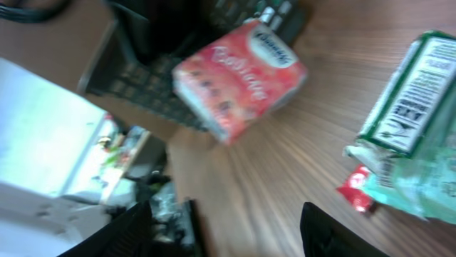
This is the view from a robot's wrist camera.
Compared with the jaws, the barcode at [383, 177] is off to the right.
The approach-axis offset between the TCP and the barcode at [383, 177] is 7.3 cm.
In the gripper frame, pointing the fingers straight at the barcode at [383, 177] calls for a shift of 12.0 cm to the right and 3.6 cm down.
